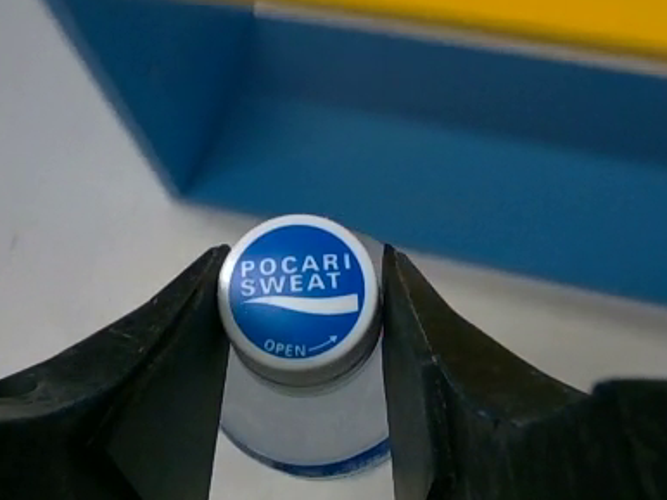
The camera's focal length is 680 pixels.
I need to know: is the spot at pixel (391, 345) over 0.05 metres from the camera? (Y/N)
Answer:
Y.
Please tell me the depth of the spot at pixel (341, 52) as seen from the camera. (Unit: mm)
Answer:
579 millimetres.
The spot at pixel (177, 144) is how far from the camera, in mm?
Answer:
510 millimetres.
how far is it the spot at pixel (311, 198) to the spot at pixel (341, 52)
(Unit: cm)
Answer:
14 centimetres.
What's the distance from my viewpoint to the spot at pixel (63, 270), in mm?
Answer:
539 millimetres.
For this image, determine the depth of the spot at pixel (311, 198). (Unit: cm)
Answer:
53 centimetres.
